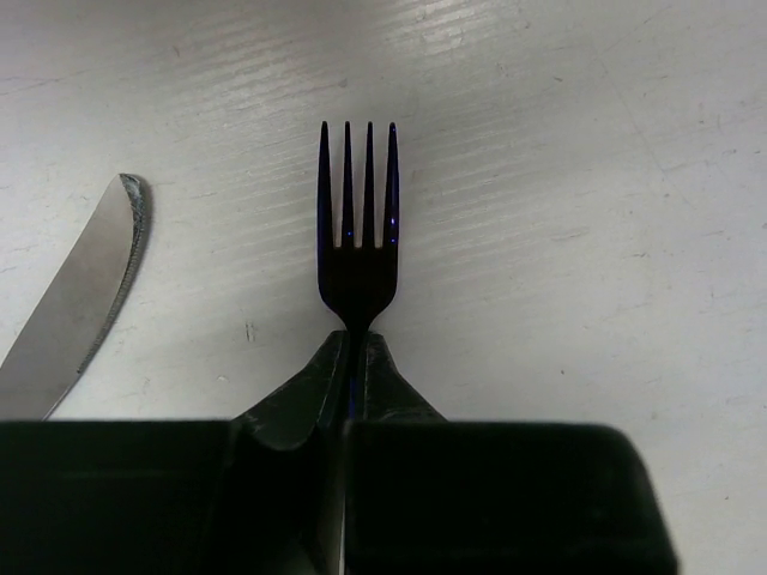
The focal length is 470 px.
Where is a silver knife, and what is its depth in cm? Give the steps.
Location: (62, 336)
Edges: (50, 287), (110, 324)
Size in the image = √((110 - 50)² + (324 - 287)²) = 70 px
Actual size ≈ 2.0 cm
Depth = focal length · actual size / size in the image = 470 · 2.0 / 70 = 13.4 cm
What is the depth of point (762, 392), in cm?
16.5
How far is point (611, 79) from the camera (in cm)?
12.5
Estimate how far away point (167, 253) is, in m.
0.137
